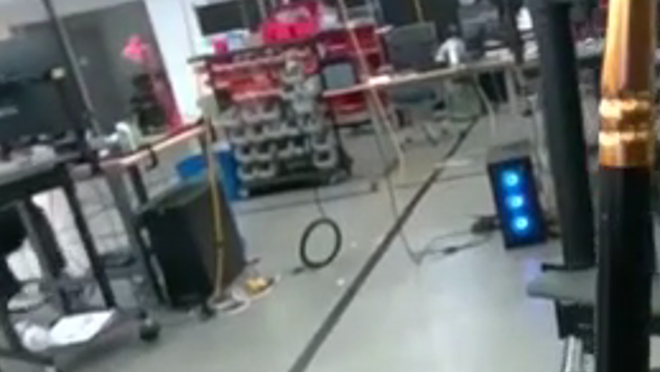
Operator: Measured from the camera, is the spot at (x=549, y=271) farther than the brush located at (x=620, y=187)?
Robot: yes
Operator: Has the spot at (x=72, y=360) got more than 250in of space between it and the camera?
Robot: no
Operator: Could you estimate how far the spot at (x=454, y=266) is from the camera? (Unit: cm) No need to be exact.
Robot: ~415cm
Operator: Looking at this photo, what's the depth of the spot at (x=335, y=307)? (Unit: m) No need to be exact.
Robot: ~4.03m
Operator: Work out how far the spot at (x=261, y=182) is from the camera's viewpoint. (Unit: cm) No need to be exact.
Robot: ~580cm
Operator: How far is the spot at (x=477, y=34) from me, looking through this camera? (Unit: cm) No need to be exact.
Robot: ~554cm
